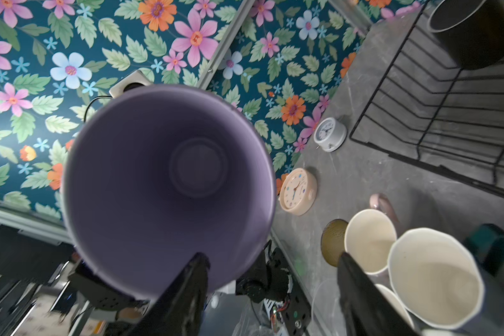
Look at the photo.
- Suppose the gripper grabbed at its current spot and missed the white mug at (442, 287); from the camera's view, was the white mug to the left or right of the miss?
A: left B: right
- B: right
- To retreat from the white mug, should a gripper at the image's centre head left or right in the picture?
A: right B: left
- B: left
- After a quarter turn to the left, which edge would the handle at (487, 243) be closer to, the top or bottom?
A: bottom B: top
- B: top
